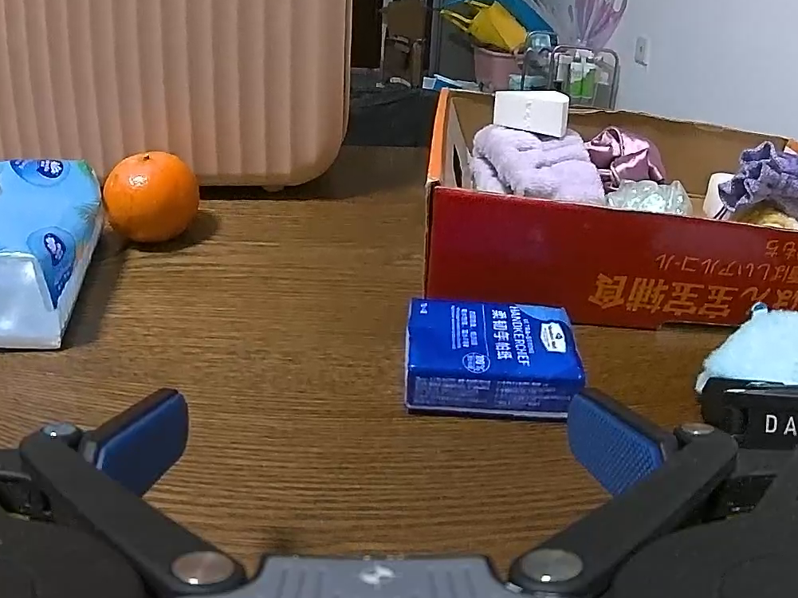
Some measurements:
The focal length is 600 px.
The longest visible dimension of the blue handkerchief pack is 72 mm.
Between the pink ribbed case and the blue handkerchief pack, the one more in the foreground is the blue handkerchief pack.
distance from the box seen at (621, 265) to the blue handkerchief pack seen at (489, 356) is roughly 94 mm
